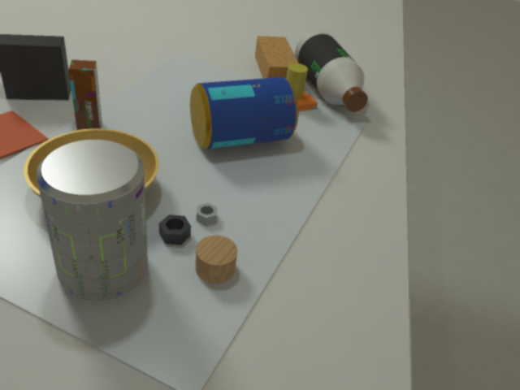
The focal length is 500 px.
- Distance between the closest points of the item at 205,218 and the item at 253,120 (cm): 8.5 cm
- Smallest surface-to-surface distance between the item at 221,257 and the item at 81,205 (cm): 4.1 cm
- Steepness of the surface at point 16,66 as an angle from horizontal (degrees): 90 deg
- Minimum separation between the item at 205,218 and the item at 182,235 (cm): 1.3 cm
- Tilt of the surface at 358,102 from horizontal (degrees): 90 deg
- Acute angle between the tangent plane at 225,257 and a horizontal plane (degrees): 0 deg
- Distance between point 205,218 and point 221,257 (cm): 6.7 cm
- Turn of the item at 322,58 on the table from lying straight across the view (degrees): 74 deg
